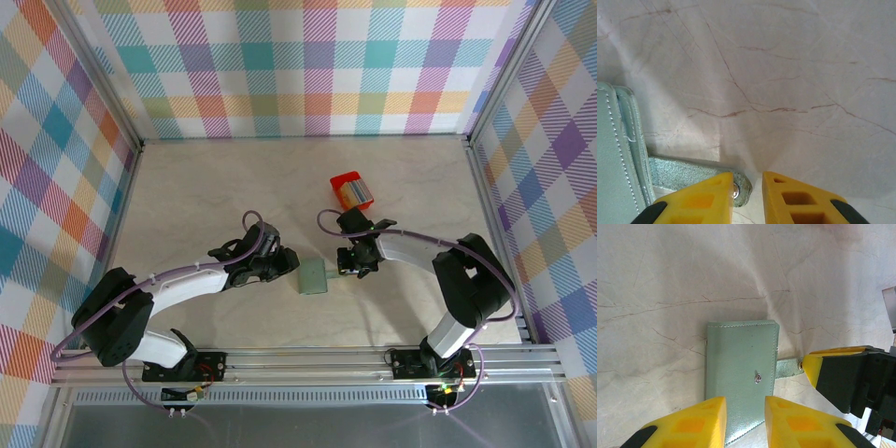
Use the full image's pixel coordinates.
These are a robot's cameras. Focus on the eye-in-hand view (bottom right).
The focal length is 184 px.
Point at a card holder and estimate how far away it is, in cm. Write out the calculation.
Location: (742, 359)
Edge pixels: (738, 438), (743, 321)
Size in the image = sqrt((743 - 738)^2 + (438 - 321)^2) = 117 px
Physical size ≈ 10.1 cm
Depth = focal length * physical size / size in the image = 184 * 10.1 / 117 = 15.9 cm
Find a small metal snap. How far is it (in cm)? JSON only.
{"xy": [757, 377], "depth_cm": 16.1}
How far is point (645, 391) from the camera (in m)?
0.122
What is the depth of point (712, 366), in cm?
14.0
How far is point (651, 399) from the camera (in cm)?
12.5
